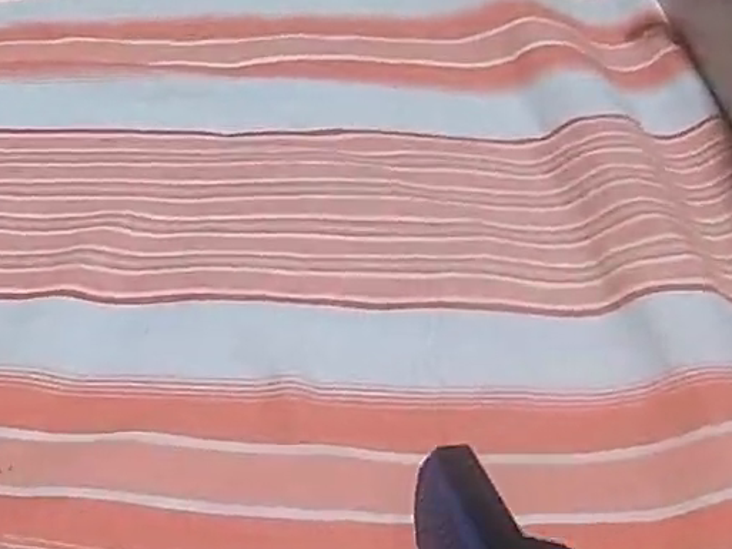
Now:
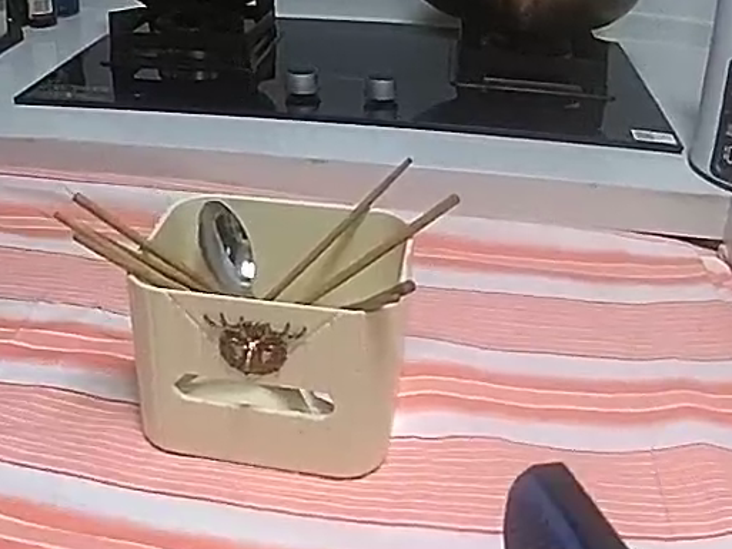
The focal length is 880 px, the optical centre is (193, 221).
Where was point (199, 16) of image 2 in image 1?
out of view
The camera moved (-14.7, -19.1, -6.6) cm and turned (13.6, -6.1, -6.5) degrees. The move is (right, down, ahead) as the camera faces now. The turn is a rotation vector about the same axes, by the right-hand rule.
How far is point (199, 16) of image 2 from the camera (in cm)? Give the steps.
Same point in image 1: out of view, so can't triangulate
Depth: about 110.3 cm
